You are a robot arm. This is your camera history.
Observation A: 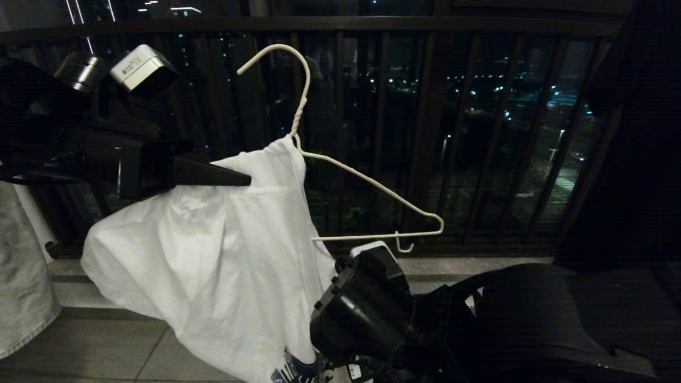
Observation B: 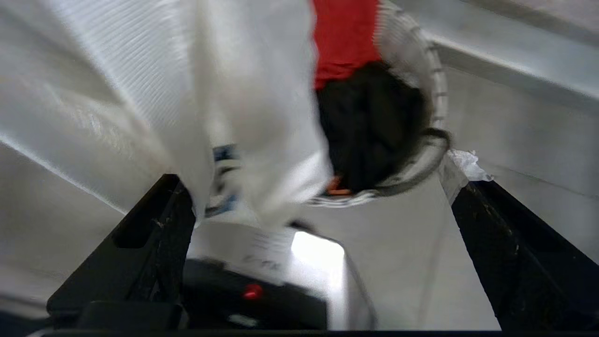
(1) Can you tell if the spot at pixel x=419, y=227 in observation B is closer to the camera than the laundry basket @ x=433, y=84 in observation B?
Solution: no
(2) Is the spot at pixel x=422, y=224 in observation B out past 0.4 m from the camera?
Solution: yes
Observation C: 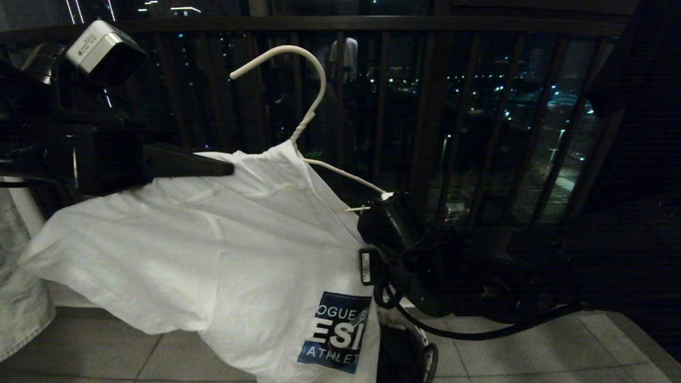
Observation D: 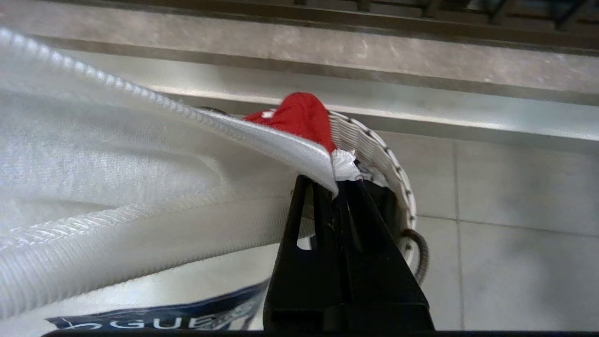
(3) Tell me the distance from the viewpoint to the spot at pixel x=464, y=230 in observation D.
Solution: 0.784 m
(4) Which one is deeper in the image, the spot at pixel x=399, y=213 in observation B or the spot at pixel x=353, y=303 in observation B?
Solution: the spot at pixel x=399, y=213 in observation B
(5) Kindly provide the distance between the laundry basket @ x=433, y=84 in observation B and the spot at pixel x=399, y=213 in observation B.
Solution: 0.399 m
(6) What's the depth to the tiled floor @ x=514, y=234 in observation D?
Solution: 0.781 m
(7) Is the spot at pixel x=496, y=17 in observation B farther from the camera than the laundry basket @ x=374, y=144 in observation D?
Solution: yes
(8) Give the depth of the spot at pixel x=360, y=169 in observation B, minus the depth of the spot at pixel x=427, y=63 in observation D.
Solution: -0.148 m
